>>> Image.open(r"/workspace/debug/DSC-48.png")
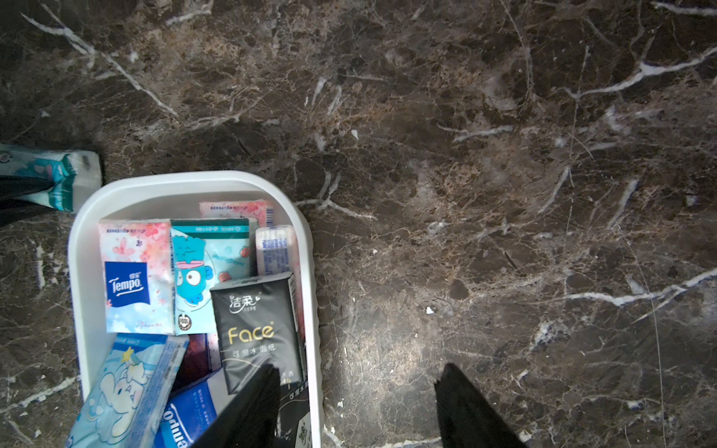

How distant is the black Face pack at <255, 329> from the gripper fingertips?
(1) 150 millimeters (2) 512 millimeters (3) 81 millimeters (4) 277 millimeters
3
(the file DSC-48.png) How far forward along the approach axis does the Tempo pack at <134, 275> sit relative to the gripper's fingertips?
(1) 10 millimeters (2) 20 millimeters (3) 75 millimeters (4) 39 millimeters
3
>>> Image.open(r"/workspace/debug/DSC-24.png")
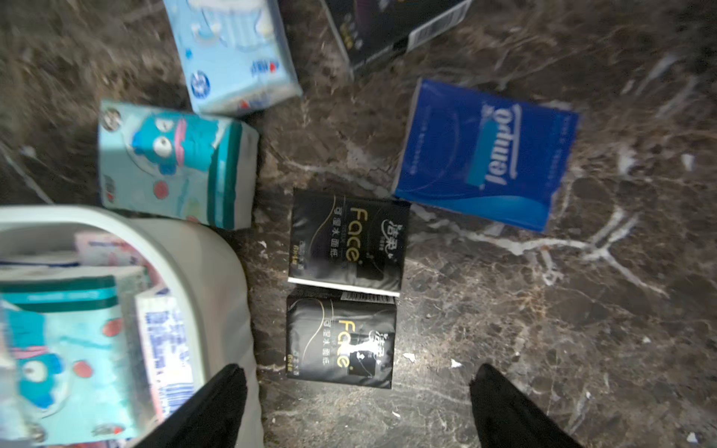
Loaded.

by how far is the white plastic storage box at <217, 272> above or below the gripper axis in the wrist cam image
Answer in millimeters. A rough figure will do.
14 millimeters up
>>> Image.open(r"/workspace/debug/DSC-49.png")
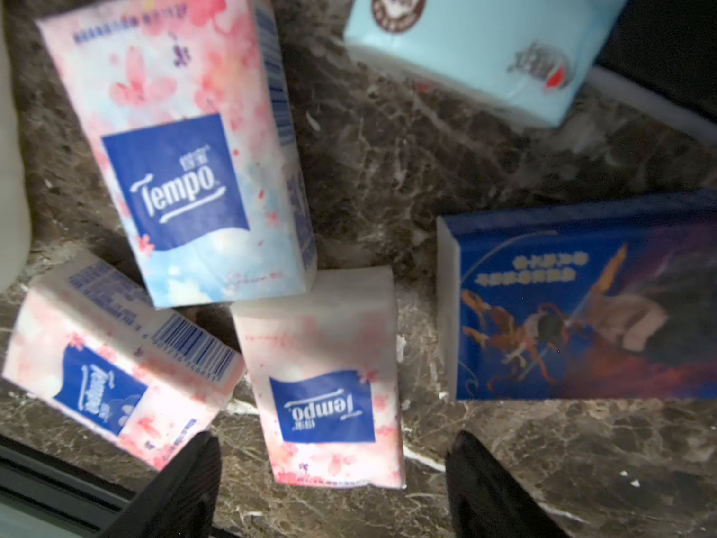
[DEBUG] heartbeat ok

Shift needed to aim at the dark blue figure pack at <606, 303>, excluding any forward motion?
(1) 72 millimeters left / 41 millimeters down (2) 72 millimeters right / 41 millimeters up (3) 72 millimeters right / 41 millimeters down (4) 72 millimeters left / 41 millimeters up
2
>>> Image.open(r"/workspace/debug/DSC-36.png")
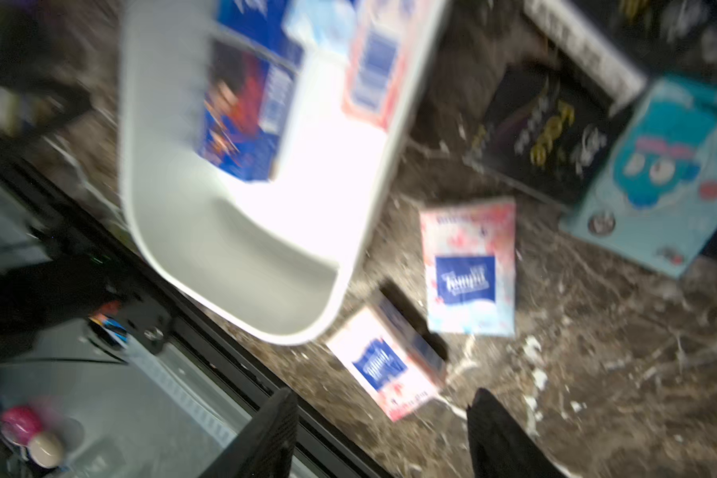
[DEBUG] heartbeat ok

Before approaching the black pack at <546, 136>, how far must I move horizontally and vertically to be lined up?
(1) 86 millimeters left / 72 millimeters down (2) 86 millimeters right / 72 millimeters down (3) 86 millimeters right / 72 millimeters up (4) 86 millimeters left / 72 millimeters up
3
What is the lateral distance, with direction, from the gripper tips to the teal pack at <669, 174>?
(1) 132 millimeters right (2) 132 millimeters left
1
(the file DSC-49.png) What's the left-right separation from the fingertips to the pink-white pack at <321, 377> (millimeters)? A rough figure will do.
3 millimeters left
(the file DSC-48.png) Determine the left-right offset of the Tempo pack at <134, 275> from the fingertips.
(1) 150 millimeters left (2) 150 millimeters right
1
